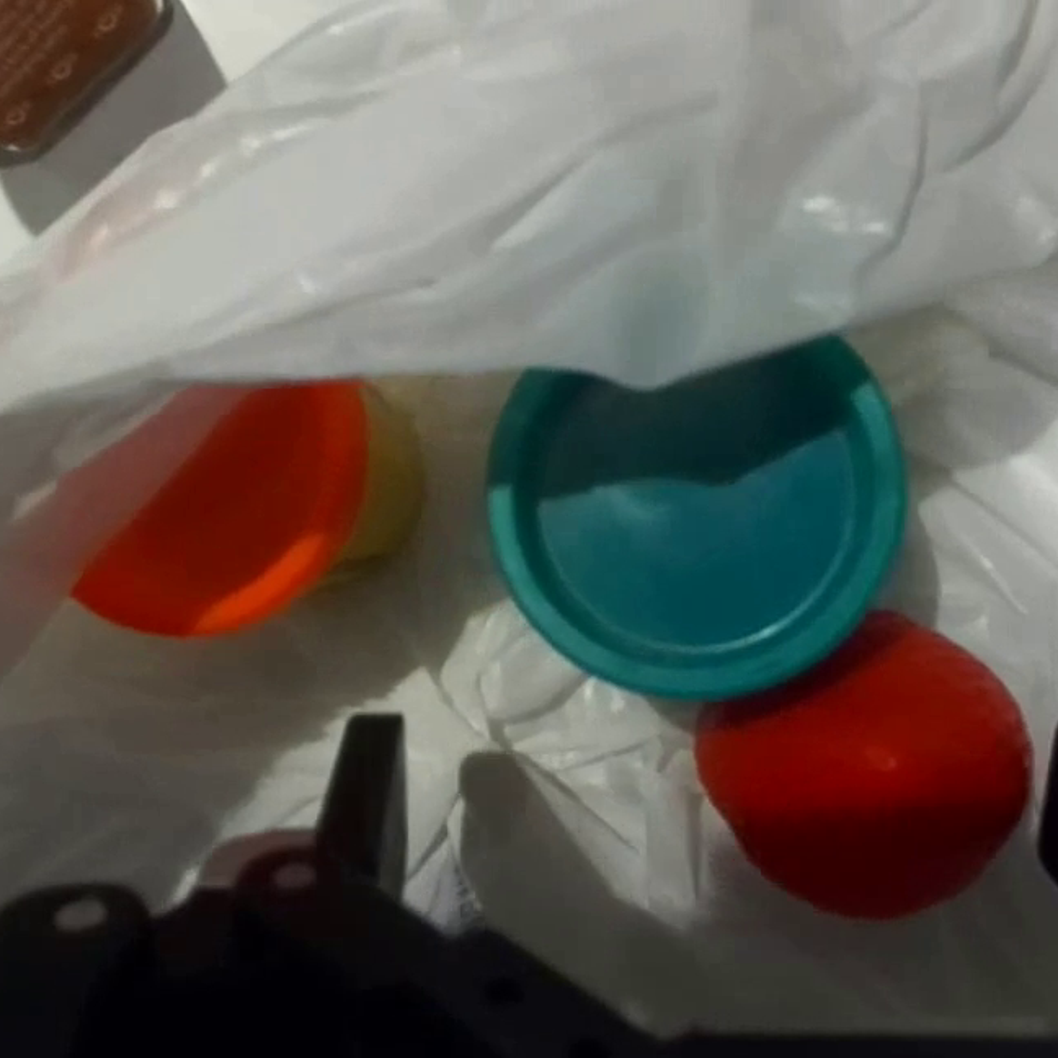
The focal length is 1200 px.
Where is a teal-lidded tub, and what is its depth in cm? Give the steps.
Pixel: (696, 536)
Endpoints: (494, 549), (907, 503)
Size in the image = √((907 − 494)² + (549 − 503)²) = 416 px
True size ≈ 5.0 cm
Distance from the camera = focal length × true size / size in the image = 1200 × 5.0 / 416 = 14.4 cm
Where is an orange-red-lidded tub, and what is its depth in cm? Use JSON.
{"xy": [239, 520], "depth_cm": 15.9}
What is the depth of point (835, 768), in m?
0.156
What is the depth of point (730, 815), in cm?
17.1
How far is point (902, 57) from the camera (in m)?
0.120
